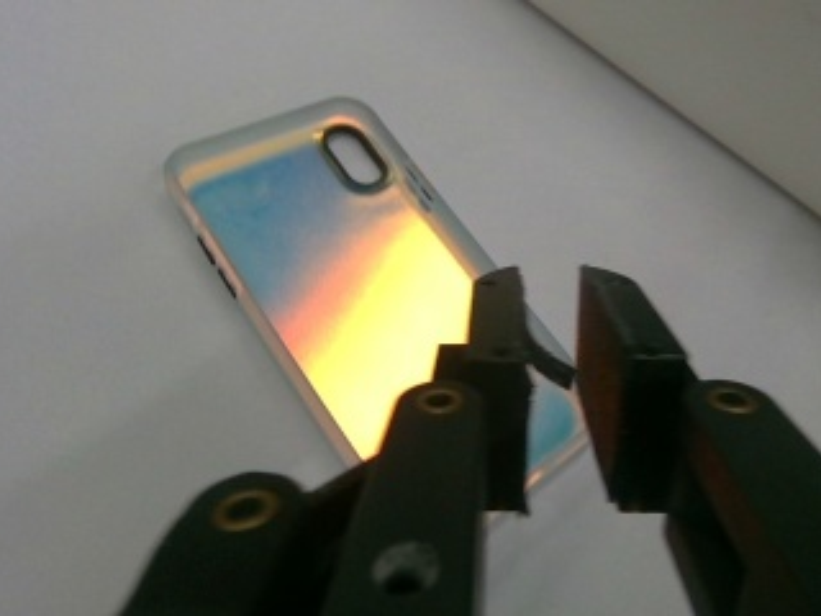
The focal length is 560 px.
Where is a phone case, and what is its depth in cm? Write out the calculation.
Location: (334, 242)
Edge pixels: (251, 318), (437, 194)
Size in pixels = sqrt((437 - 251)^2 + (318 - 194)^2) = 224 px
Actual size ≈ 7.8 cm
Depth = focal length * actual size / size in pixels = 560 * 7.8 / 224 = 19.5 cm
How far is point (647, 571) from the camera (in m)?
0.16
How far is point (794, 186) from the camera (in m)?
0.25
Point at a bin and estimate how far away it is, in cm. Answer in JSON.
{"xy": [819, 103], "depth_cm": 22.2}
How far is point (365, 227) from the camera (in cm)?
19.0
